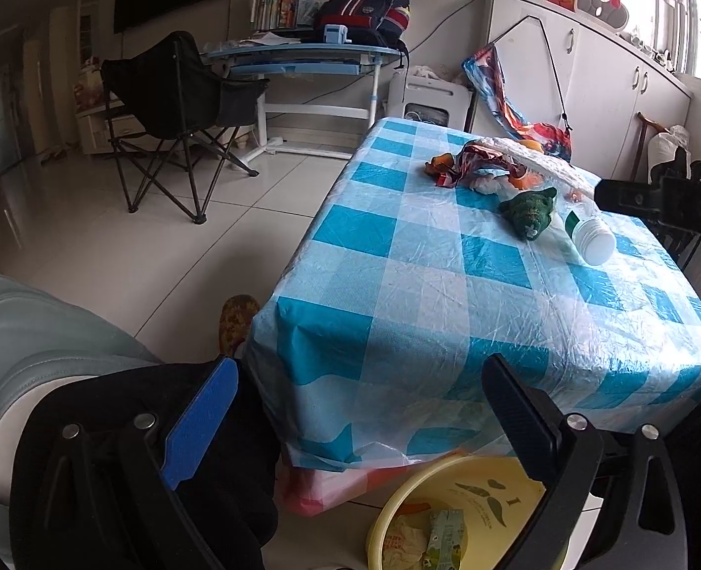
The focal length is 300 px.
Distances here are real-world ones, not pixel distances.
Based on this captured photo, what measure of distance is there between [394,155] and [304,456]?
0.345 metres

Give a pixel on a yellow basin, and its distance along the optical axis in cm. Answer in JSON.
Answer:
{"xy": [395, 509], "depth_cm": 21.7}

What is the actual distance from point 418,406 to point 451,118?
49.89 inches

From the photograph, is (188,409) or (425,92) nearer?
(188,409)

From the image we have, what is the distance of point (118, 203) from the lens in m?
1.057

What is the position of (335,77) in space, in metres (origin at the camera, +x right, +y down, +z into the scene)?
(-0.078, -1.019, 1.256)

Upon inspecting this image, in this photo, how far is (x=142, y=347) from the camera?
0.434 meters

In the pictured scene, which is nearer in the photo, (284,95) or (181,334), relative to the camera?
(181,334)

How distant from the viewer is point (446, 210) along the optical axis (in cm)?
26.2

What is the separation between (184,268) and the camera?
0.796m

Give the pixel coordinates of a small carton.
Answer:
(442, 542)

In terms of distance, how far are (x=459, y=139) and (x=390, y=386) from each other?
1.447ft

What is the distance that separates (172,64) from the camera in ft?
1.884

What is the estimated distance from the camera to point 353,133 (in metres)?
1.413

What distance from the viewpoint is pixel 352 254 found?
202 mm

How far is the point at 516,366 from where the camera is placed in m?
0.149

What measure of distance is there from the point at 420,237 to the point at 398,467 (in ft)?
0.752

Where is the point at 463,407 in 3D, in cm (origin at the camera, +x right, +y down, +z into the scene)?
(7.4, 8.1, 17.9)

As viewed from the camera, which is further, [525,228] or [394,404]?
[525,228]
